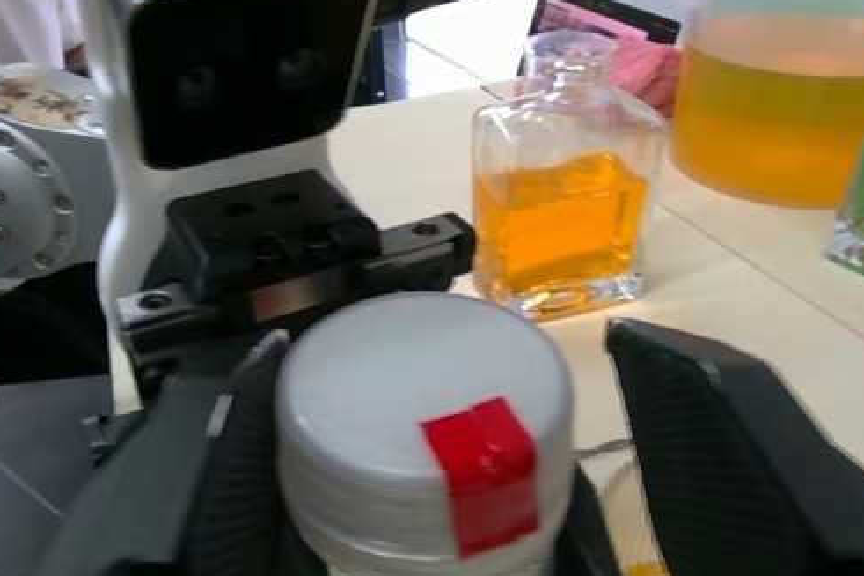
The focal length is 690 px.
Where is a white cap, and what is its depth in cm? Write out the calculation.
Position in the image: (393, 363)
Edges: (280, 444), (571, 444)
Size in the image = 571 - 280 = 291 px
True size ≈ 3.6 cm
Distance = focal length × true size / size in the image = 690 × 3.6 / 291 = 8.5 cm
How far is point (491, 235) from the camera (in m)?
0.401
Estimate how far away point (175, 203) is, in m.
0.141
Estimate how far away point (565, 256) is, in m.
0.405
